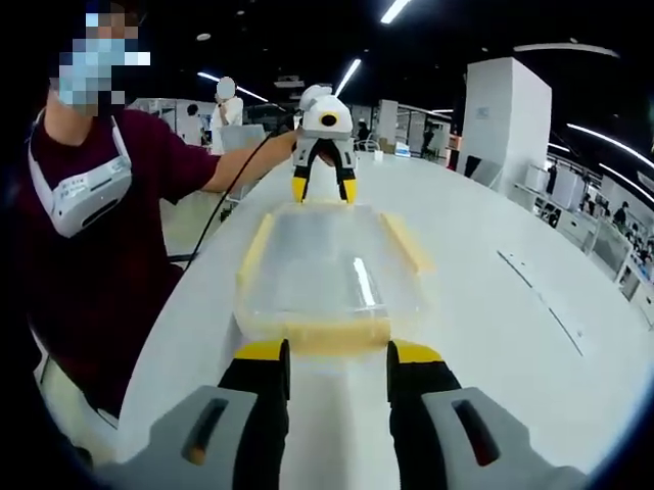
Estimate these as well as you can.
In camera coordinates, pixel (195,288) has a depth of 23.5 cm.
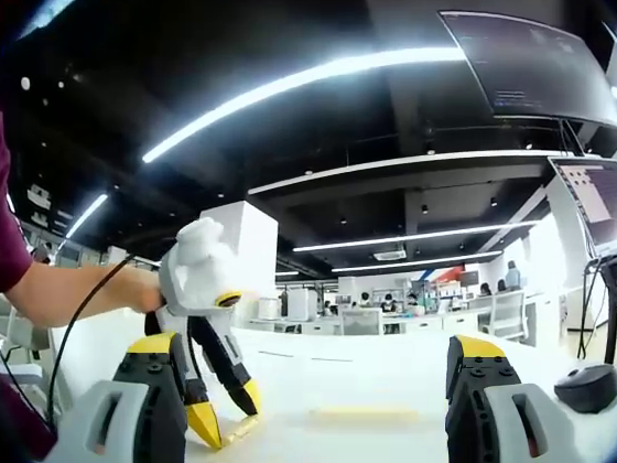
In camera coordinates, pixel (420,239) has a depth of 488.9 cm.
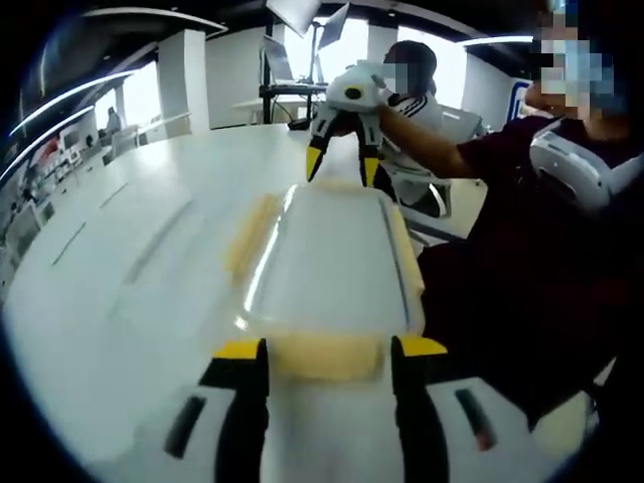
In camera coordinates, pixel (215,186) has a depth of 28.7 cm.
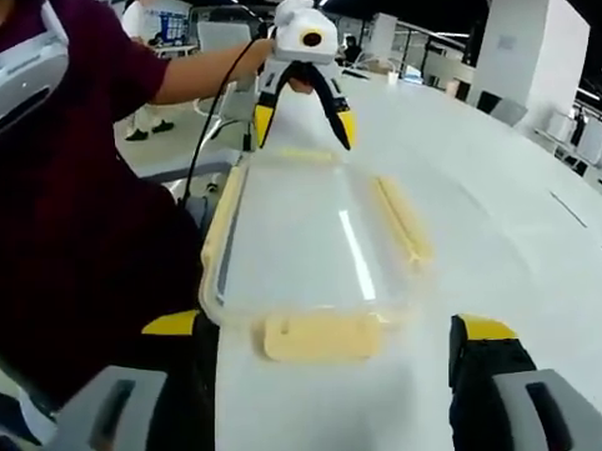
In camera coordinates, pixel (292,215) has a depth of 22.1 cm.
